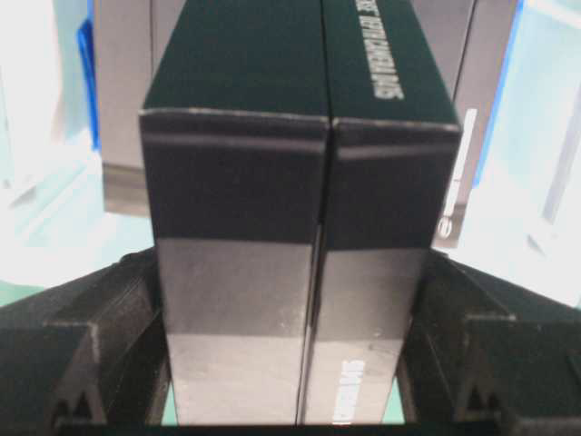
Operator: Distance between the surface at x=223, y=282 and the surface at x=44, y=300 please
Answer in inches. Digits only.
Robot: 1.3
Operator: Distance between the surface at x=130, y=285 and the surface at x=300, y=329 please
Answer in inches. Digits only.
Robot: 1.5
Operator: Distance between the surface at x=225, y=265 and the surface at x=567, y=131 please
Answer in inches. Digits only.
Robot: 10.8
Operator: The surface at x=41, y=30 is how far from the camera in inches? Digits only.
Robot: 12.7
Operator: What distance is the surface at x=223, y=282 from the camera at in inches? Digits only.
Robot: 4.6
Operator: depth of the surface at x=225, y=265
Answer in inches. Digits only.
Robot: 4.5
Operator: If I'm looking through this camera, how far away is the surface at x=44, y=300 in inches? Digits only.
Robot: 4.1
Operator: Would you say the surface at x=300, y=329 lies more than 6.5 in from where the camera is? (Y/N)
Robot: N.
